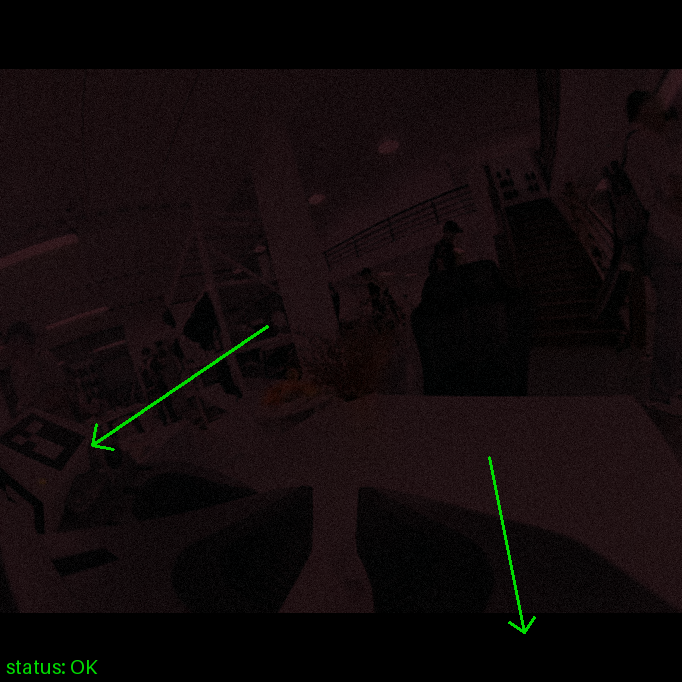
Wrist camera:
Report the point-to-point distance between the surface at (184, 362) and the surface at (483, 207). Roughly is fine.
4.1 m.
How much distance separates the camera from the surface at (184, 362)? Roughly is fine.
2.6 m.
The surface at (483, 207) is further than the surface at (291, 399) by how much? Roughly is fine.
1.3 m.
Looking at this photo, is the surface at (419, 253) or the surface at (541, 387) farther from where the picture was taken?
The surface at (419, 253).
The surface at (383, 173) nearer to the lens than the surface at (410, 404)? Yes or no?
No.
